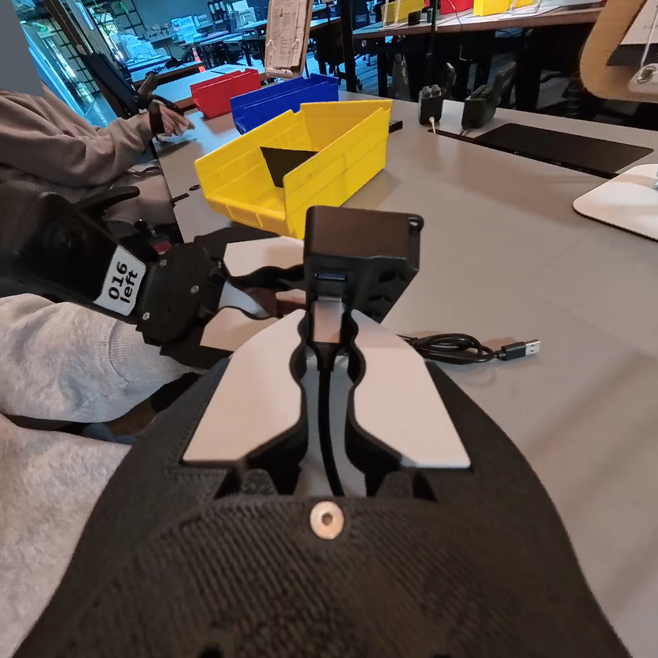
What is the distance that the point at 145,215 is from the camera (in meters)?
0.920

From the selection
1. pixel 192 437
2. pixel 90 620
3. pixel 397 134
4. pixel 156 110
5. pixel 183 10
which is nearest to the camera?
pixel 90 620

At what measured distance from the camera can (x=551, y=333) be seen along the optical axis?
26.0 cm

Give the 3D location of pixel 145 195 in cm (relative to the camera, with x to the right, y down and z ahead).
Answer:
(-58.1, -42.1, 87.3)

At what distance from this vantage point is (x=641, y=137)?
0.448 meters

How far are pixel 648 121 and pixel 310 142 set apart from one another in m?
1.950

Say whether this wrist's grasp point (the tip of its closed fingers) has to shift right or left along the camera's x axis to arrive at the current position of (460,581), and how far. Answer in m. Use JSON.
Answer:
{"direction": "right", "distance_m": 0.021}

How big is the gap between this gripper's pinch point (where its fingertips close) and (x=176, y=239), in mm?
1060

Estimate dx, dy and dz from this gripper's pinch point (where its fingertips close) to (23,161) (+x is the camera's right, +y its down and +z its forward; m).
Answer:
(-0.805, -0.433, 0.582)

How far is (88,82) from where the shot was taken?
15.920ft

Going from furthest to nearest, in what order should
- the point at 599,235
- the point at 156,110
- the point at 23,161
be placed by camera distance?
1. the point at 156,110
2. the point at 23,161
3. the point at 599,235

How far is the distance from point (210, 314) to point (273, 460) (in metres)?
0.137

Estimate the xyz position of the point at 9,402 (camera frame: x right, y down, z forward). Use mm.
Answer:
(-280, 64, 242)

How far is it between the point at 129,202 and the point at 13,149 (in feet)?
0.818

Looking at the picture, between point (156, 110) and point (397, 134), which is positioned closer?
point (397, 134)

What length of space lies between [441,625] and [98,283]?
0.670ft

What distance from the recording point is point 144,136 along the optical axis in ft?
2.833

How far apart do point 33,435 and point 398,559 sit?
0.342 m

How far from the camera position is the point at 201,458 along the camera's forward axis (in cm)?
6.4

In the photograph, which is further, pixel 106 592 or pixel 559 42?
pixel 559 42

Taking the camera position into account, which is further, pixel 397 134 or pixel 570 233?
pixel 397 134

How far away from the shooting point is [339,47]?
3.368 m

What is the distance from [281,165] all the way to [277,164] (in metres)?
0.011

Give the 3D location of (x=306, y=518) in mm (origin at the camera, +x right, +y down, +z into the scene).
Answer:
(-4, 35, 51)

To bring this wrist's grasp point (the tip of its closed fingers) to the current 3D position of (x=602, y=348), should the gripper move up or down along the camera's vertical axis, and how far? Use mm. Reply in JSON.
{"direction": "down", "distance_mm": 24}

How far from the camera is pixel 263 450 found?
6.6 centimetres

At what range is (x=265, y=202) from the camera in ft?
1.788
